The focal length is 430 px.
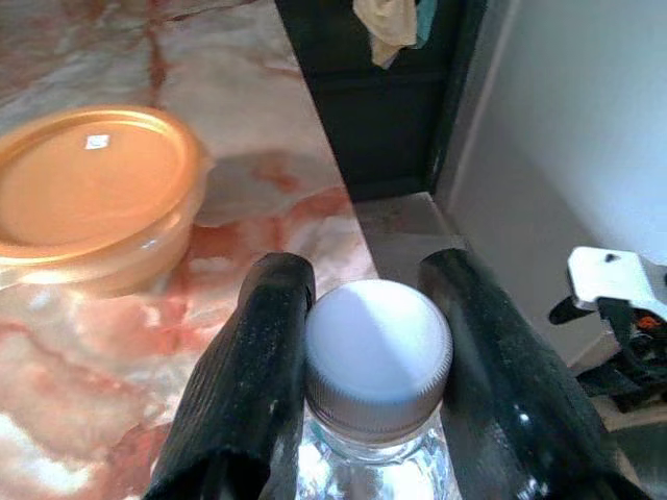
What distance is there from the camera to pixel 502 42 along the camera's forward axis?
0.882 m

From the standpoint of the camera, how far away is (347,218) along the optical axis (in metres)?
0.285

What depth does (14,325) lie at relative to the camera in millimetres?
231

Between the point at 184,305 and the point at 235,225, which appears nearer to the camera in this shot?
the point at 184,305

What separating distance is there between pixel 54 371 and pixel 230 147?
0.196 meters

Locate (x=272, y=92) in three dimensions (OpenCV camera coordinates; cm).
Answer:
(-5.9, -14.7, 38.3)

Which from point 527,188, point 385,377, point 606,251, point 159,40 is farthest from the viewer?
point 527,188

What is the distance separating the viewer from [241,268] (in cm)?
25.7

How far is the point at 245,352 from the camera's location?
0.064 meters

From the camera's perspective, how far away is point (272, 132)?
0.344 meters

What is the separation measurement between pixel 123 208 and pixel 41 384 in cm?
9.9

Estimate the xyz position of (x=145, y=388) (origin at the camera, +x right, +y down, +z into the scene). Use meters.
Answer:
(-0.097, 0.069, 0.210)

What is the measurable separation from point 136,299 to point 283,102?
219mm

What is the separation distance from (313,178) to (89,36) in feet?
1.126

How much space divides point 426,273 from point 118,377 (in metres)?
0.187

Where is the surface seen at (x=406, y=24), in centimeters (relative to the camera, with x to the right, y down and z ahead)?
(11.2, -35.9, 65.4)

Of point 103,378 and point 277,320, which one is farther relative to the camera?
point 103,378

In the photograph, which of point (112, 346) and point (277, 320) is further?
point (112, 346)

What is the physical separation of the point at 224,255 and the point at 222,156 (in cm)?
9.9

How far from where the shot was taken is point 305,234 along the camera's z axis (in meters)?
0.275

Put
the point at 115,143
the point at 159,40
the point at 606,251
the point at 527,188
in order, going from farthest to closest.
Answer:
the point at 527,188 > the point at 159,40 > the point at 606,251 > the point at 115,143

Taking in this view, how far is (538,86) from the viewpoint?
0.824m

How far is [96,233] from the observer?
214mm
